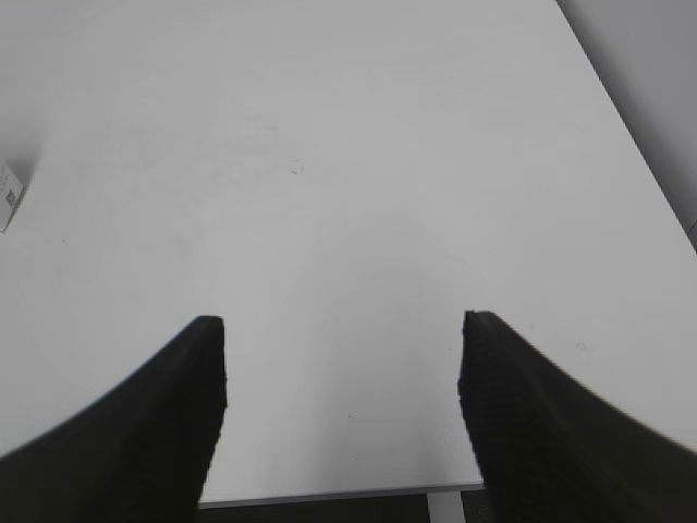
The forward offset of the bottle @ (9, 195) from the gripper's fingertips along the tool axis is 32.4 cm.
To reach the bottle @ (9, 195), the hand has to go left.
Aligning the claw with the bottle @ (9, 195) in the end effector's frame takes 26.9 cm left and 7.5 cm down.
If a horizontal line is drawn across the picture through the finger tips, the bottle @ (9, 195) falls above it.
